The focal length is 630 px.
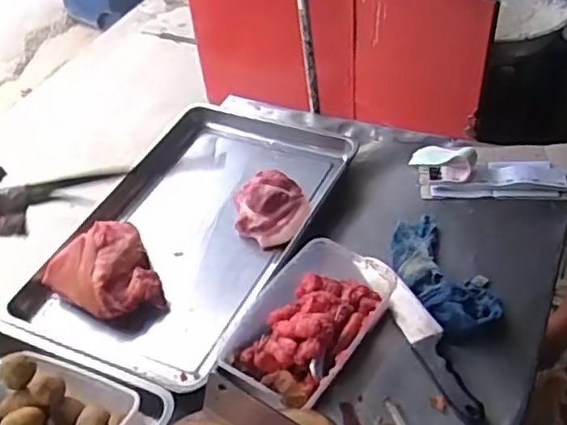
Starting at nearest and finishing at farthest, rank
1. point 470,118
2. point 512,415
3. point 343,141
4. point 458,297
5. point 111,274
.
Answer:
1. point 512,415
2. point 458,297
3. point 111,274
4. point 343,141
5. point 470,118

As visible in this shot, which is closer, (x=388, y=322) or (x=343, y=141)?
(x=388, y=322)

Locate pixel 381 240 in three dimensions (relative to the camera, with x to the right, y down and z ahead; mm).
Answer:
(163, 47, 1051)

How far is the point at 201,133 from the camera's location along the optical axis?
1315mm

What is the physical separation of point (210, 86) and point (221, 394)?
6.480ft

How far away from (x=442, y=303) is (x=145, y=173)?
717 mm

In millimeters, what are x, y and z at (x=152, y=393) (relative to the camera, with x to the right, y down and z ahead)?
(-177, 246, 869)

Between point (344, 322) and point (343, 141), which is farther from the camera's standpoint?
point (343, 141)

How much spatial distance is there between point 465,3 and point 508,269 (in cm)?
87.0

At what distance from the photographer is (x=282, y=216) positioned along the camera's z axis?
42.39 inches

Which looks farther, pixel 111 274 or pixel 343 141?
pixel 343 141

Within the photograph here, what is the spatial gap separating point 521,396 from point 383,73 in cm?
121.7

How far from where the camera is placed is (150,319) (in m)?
1.005

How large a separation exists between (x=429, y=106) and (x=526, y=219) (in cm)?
86.1

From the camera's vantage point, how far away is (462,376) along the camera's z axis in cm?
85.9

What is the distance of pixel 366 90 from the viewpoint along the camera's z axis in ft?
6.315

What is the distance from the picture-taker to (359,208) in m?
1.108

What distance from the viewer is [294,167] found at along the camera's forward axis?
1251 millimetres

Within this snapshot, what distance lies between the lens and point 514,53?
1.685 m

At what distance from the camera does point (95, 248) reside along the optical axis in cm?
102.8

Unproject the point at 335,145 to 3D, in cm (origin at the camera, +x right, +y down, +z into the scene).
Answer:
(10.0, -12.9, 121.9)

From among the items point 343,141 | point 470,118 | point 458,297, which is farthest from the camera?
point 470,118

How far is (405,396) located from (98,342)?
52.9 cm
